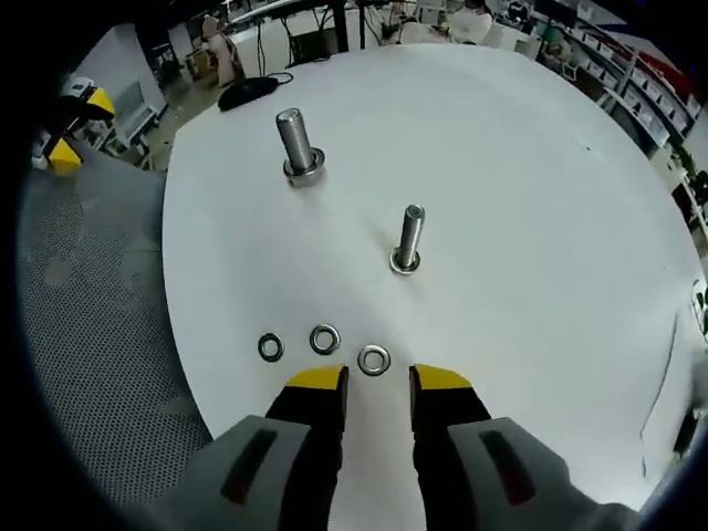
Input: Depth to the spot at pixel (529, 137), please.
Output: Approx. 0.218 metres
Input: Is the threaded stud at (408, 239) nearer to the camera than the spot at pixel (383, 157), or the other way round?
Output: The threaded stud at (408, 239)
Input: Depth of the spot at pixel (441, 201) from the viewer?
Output: Approx. 0.176 metres
Input: Work out how far the spot at pixel (347, 460) is from the camera's viewpoint.
Output: Approx. 0.106 metres
Input: Tell me the distance between the camera and the spot at pixel (246, 93).
Output: Approx. 0.268 metres
